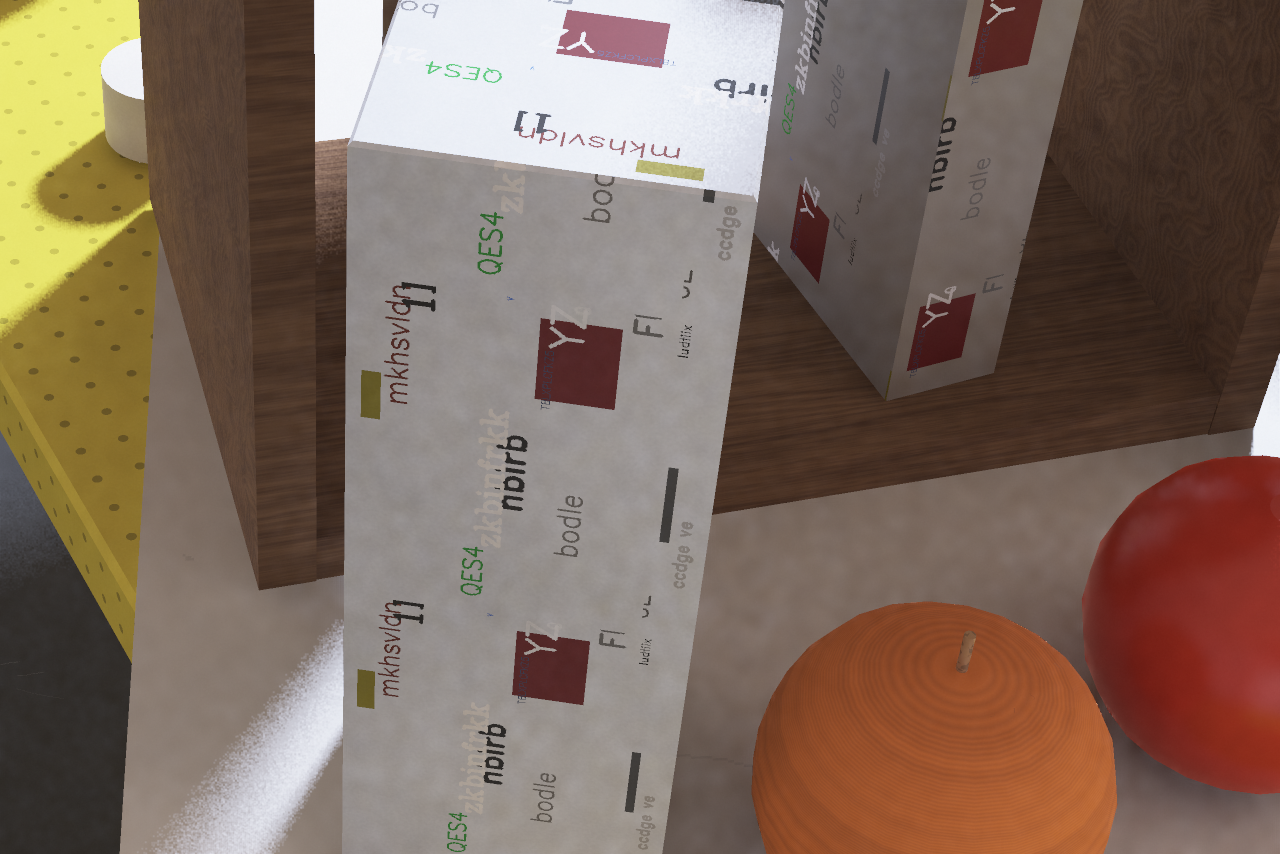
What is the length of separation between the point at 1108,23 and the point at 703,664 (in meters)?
0.23

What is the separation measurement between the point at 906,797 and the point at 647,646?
6.2 centimetres

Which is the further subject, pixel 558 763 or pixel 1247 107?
pixel 1247 107

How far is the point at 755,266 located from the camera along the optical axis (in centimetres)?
70.1

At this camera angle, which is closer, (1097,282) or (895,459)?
(895,459)

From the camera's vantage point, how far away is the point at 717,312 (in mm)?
433

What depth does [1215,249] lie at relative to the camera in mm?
668

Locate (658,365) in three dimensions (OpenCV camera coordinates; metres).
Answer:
(0.003, -0.011, 0.442)

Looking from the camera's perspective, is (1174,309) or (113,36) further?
(113,36)

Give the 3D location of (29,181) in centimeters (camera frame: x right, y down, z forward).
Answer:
(-18.0, -7.2, 72.8)

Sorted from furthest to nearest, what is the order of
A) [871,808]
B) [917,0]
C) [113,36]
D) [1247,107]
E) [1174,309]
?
[113,36]
[1174,309]
[1247,107]
[917,0]
[871,808]

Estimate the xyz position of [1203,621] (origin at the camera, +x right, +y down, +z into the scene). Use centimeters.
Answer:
(12.5, 4.3, 54.6)

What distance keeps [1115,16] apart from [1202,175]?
0.06 metres

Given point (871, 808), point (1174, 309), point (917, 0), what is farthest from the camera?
point (1174, 309)

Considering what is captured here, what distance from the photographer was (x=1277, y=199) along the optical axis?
634 mm

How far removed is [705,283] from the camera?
0.43m

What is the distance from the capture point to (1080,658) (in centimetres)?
61.8

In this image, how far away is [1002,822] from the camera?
500mm

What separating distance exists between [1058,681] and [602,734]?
0.10 m

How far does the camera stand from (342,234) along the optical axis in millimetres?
696

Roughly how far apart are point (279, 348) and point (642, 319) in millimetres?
150

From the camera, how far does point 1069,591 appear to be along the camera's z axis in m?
0.64

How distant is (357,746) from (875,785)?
0.359 ft
